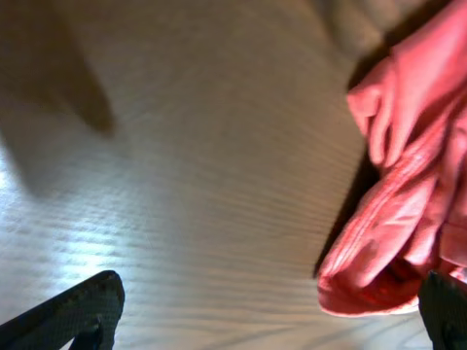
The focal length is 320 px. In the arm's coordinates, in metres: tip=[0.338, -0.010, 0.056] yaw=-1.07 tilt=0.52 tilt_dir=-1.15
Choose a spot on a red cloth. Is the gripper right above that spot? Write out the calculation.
Red cloth: pixel (466, 103)
Where the gripper would land: (197, 185)
Offset right in the picture: about 0.127 m
Offset up in the picture: about 0.033 m
Picture right, in the arm's axes = (cos(yaw), sin(yaw)) = (cos(-1.07), sin(-1.07)) = (0.480, -0.877)
Picture up, in the arm's axes = (-sin(yaw), cos(yaw)) = (0.877, 0.480)
Move = offset right * picture right + offset up * picture up = 0.127 * (0.480, -0.877) + 0.033 * (0.877, 0.480) = (0.090, -0.096) m
Target = tip + move = (0.338, -0.010) + (0.090, -0.096) = (0.428, -0.106) m
Distance to move = sqrt(0.090^2 + (-0.096)^2) = 0.132 m
Lined up (within 0.02 m)? 0.132 >= 0.02, so no
